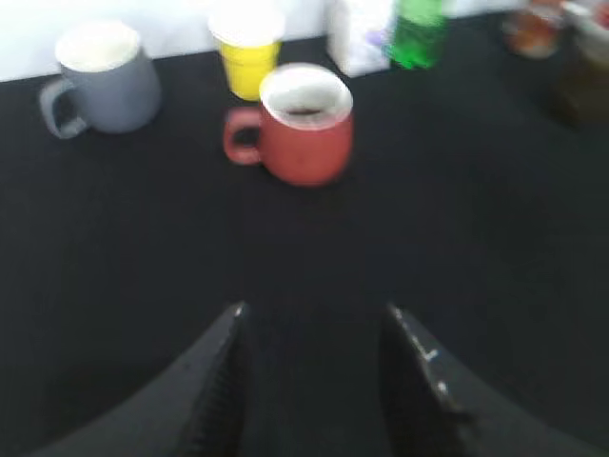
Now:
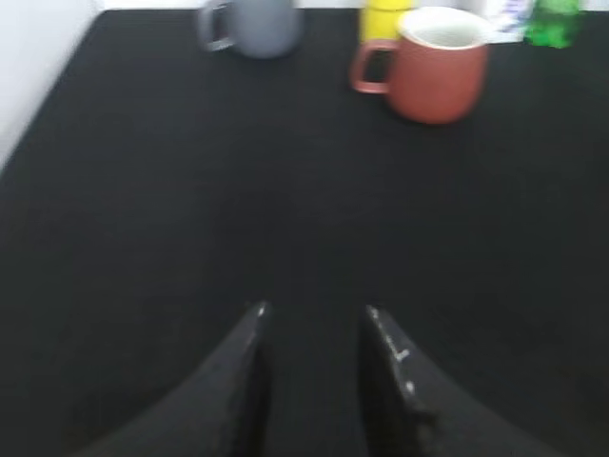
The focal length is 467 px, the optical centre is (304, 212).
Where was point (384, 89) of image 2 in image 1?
[259, 157]
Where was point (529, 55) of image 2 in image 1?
[397, 83]
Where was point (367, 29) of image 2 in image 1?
[235, 81]
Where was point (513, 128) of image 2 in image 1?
[390, 178]
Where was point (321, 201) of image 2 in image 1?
[211, 312]
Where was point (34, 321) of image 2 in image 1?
out of view
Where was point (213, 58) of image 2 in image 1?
[68, 142]
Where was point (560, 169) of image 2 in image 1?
[437, 221]
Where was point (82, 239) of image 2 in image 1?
out of view
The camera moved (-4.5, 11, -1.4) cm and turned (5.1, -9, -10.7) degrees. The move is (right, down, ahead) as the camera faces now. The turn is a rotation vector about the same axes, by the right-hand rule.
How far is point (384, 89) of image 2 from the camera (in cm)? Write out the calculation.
Match in image 1: (259, 157)
Lens distortion: small
Without the rotation = (259, 157) rotated by (-5.1, 9, 10.7) degrees = (339, 198)
Parallax in y = 198 - 89 = 109 px
Pixels from centre = 198 - 212 = -14 px
Depth = (focal length * move down - pixels from centre * move ahead) / parallax = (467 * 11 - (-14) * (-1.4)) / 109 = (5137 - 19.6) / 109 = 5117.4 / 109 = 46.9 cm
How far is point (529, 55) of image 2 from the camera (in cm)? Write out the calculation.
Match in image 1: (397, 83)
Lens distortion: small
Without the rotation = (397, 83) rotated by (-5.1, 9, 10.7) degrees = (493, 148)
Parallax in y = 148 - 55 = 93 px
Pixels from centre = 148 - 212 = -64 px
Depth = (focal length * move down - pixels from centre * move ahead) / parallax = (467 * 11 - (-64) * (-1.4)) / 93 = (5137 - 89.6) / 93 = 5047.4 / 93 = 54.3 cm
